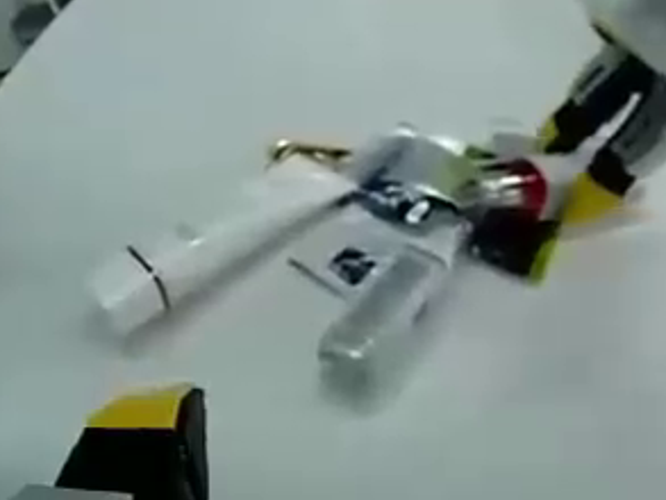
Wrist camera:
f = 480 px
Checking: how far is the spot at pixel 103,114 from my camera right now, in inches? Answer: 16.1
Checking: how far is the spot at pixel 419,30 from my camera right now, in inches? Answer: 23.6
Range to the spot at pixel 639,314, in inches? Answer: 10.2
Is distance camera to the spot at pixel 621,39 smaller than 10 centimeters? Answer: nope
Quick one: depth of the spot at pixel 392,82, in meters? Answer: 0.473
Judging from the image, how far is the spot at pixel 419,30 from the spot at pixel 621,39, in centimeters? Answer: 43.5
